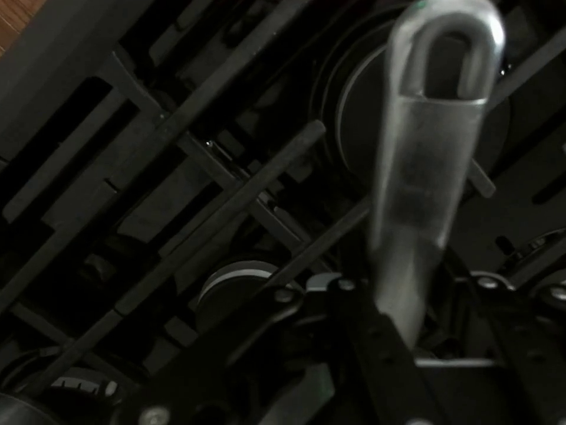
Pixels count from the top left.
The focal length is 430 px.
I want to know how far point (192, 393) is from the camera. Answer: 86 mm
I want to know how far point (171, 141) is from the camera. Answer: 236 mm
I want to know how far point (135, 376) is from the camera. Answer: 294 mm
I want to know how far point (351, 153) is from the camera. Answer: 274 mm
